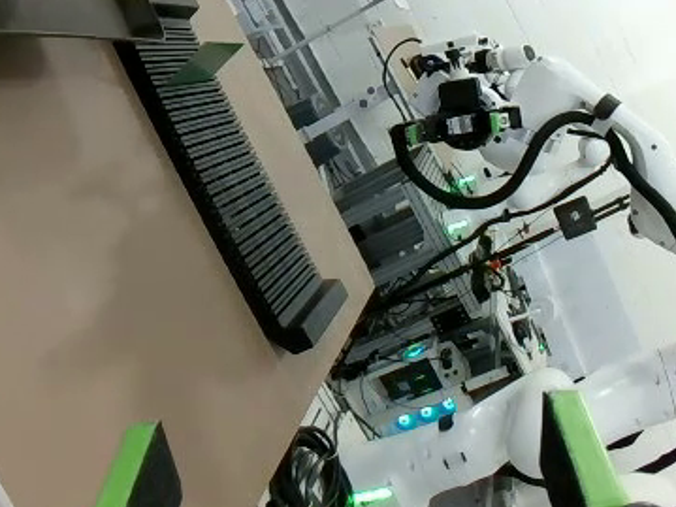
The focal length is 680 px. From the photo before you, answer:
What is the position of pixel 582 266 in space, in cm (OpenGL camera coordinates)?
(95.9, -5.6, -255.9)

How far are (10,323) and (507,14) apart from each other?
408.6 centimetres

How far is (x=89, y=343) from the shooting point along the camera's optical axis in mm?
525

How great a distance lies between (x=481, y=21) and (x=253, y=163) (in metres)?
3.584

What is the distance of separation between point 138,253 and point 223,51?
318mm

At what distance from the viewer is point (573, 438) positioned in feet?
0.408

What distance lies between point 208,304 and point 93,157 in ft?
0.638

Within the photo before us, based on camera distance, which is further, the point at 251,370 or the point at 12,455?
the point at 251,370

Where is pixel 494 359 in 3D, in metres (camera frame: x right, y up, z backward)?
(0.663, -0.450, -2.824)

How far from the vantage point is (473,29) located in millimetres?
4098

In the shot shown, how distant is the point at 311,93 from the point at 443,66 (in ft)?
10.622

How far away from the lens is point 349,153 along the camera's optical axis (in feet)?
11.380

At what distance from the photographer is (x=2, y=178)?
504mm

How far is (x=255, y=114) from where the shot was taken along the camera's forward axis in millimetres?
1031

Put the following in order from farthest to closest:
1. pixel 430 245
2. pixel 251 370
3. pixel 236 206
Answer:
pixel 430 245 > pixel 236 206 > pixel 251 370

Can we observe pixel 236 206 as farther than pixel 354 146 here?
No

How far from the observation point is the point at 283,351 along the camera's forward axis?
0.815 metres

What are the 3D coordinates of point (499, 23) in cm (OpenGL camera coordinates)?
(102.2, 144.0, -404.1)

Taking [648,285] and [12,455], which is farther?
[648,285]

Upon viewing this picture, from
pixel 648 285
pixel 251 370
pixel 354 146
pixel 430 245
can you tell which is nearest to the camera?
pixel 251 370

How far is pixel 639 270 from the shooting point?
437.2 cm

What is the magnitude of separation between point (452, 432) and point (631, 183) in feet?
1.478

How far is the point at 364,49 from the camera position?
4004 mm
